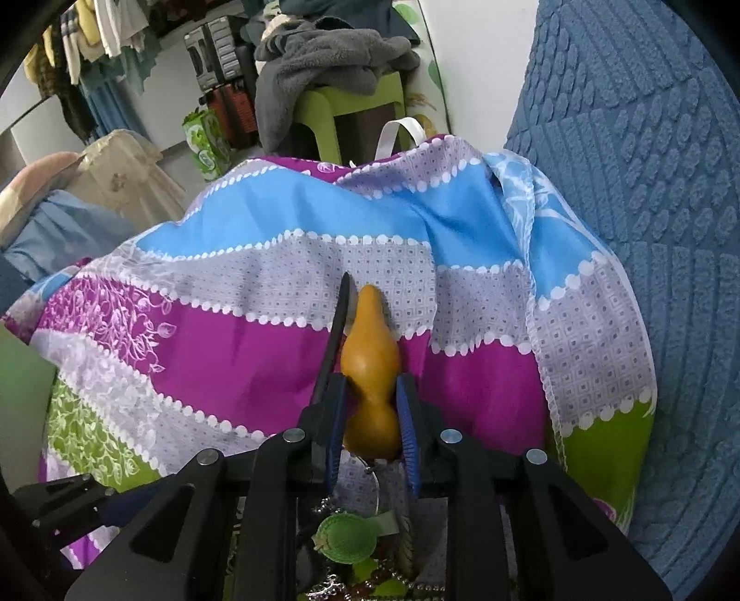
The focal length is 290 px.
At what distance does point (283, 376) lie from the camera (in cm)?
13.9

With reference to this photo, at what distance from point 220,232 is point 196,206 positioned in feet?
0.250

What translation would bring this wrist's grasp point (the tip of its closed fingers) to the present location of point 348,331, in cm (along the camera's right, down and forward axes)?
(-1.1, -2.5, 1.7)

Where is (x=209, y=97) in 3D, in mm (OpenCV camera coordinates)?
(-823, -1104, 1001)

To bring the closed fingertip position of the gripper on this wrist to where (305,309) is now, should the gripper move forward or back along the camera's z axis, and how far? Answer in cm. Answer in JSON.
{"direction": "forward", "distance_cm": 2.6}

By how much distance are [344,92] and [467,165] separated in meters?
0.414

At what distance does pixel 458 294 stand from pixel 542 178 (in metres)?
0.077

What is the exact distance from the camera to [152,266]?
18.0 cm

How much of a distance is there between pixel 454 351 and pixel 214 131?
1.493 meters

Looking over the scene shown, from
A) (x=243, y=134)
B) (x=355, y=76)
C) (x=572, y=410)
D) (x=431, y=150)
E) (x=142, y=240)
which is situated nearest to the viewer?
(x=572, y=410)

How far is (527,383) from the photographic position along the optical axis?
0.317 feet

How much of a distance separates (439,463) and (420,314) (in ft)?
0.257

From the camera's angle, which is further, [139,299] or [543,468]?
[139,299]

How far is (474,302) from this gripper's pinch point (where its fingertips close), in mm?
67

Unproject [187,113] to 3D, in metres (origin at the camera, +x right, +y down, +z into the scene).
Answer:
(-1.392, -1.511, 1.466)

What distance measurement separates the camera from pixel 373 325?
13.2 centimetres

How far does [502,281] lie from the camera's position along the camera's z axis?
0.137 metres

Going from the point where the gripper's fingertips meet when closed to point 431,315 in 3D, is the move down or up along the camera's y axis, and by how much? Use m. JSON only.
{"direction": "up", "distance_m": 0.033}

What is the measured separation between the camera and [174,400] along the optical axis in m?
0.133

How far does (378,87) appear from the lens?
419 mm

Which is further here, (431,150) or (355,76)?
(355,76)

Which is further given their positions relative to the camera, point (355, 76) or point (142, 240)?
point (355, 76)

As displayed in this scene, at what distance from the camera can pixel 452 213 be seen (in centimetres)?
16.1

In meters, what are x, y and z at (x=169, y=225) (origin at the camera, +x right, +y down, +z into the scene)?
(-0.213, -0.089, 0.242)

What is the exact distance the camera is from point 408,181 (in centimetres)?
16.9

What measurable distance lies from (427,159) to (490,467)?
0.165 metres

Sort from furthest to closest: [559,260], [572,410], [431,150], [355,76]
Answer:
[355,76] > [431,150] > [559,260] > [572,410]
